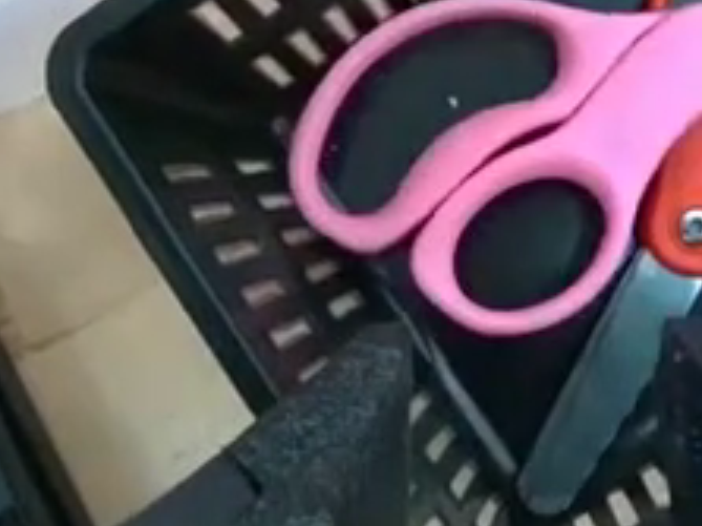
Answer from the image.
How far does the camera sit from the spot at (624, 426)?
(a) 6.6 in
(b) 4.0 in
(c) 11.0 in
a
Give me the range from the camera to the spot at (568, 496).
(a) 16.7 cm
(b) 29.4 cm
a
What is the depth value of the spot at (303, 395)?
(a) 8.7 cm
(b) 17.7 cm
a
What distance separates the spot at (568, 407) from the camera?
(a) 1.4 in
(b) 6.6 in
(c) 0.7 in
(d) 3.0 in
b
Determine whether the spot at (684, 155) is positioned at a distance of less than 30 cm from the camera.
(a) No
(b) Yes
b
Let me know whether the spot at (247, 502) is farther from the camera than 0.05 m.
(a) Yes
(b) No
a
